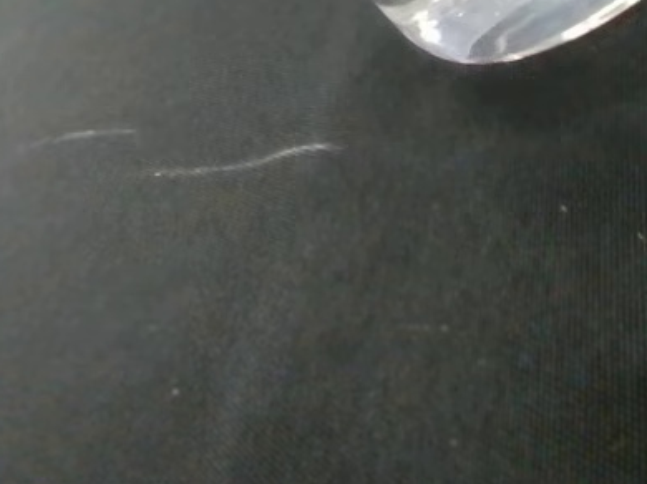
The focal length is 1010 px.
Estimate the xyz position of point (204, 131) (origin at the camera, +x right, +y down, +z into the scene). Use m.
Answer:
(-0.025, -0.024, 0.216)

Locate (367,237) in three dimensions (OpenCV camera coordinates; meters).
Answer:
(0.007, -0.001, 0.157)

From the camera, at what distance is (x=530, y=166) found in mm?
142

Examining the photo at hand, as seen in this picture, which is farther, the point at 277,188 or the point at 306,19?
the point at 306,19

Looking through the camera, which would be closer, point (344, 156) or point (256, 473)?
point (256, 473)

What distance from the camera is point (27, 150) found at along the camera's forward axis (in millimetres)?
284

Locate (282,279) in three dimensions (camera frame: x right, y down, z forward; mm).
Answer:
(-7, 6, 166)

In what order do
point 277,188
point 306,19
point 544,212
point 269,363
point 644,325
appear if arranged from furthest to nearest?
point 306,19 → point 277,188 → point 269,363 → point 544,212 → point 644,325

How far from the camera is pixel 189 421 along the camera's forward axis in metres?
0.160

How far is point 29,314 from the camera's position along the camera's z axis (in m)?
0.221

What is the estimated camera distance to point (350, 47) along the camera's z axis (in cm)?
19.5

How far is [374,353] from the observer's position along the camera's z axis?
0.461ft

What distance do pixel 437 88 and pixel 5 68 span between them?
0.726 ft

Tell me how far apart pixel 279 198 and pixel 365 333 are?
0.044 meters

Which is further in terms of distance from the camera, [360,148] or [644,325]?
[360,148]

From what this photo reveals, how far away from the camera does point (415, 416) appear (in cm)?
12.9

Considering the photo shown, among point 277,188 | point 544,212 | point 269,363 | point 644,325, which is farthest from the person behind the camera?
point 277,188

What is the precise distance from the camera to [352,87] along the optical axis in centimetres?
18.6

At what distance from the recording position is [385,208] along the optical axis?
158 millimetres

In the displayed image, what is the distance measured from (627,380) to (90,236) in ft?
0.465

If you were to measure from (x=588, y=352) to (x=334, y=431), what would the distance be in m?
0.037
